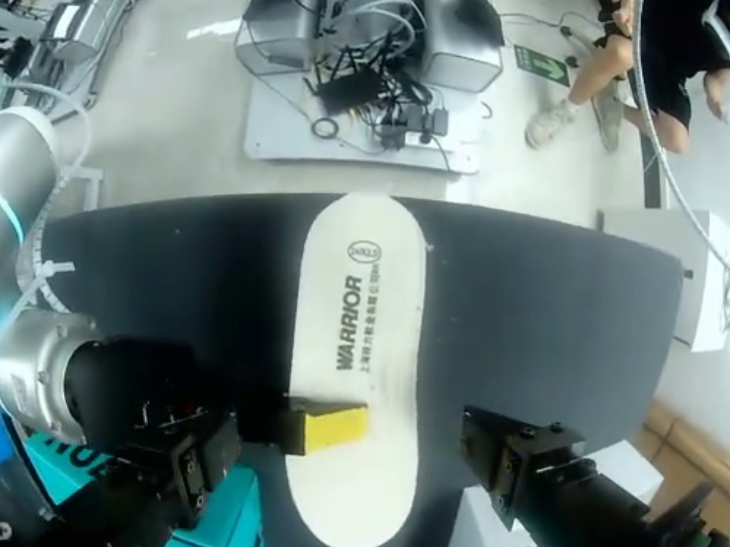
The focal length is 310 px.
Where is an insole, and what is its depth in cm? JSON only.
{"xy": [363, 263], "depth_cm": 15.9}
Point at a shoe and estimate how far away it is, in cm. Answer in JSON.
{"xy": [546, 125], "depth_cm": 86.5}
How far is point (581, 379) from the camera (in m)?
0.35
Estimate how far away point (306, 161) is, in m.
0.96
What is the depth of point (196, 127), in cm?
93.5
